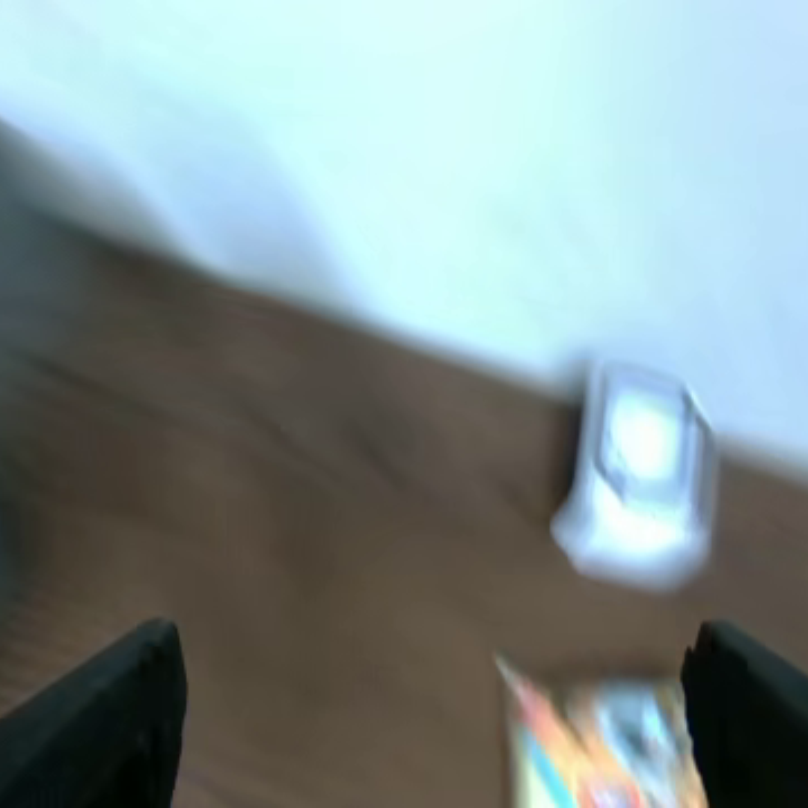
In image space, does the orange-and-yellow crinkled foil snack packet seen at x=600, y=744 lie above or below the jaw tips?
below
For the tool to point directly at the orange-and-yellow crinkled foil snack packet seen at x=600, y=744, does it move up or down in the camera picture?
down
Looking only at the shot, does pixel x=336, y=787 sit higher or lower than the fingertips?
lower
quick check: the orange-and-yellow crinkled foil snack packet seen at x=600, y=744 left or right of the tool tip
right
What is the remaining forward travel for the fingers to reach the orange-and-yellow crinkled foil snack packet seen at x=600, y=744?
~8.8 in
